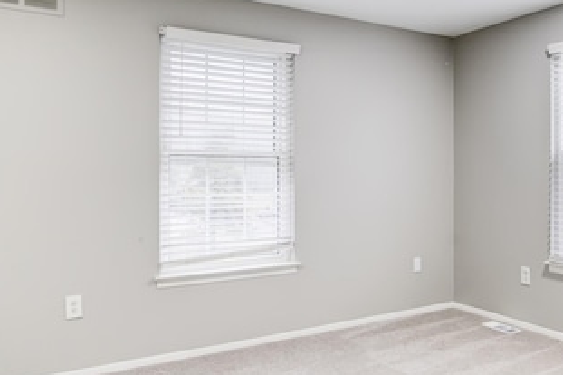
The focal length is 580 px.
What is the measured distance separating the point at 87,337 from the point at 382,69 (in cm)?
284

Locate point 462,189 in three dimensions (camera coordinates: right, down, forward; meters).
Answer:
(1.56, 0.02, 4.80)

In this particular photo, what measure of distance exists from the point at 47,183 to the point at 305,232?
5.65 ft

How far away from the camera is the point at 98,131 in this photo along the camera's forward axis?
11.8ft

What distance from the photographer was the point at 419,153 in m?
4.76

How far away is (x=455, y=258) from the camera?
4.92 meters

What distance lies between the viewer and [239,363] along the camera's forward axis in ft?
12.2

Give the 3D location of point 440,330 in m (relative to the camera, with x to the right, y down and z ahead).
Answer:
(1.20, 1.07, 4.22)

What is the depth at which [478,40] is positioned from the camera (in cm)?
459

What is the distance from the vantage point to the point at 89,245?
11.8 ft

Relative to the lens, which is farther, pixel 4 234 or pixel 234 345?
pixel 234 345

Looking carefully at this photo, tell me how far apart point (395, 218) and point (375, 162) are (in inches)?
19.9

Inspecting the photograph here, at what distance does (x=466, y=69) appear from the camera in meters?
4.73

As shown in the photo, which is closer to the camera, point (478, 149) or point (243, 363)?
point (243, 363)

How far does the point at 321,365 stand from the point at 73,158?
194 cm

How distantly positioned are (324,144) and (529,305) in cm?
195

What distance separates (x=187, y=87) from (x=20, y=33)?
0.97 m

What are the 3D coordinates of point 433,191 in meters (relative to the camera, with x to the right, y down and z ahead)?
(1.32, 0.03, 4.84)

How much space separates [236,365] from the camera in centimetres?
368

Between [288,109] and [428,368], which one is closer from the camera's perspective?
[428,368]

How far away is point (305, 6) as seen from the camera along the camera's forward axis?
415 cm
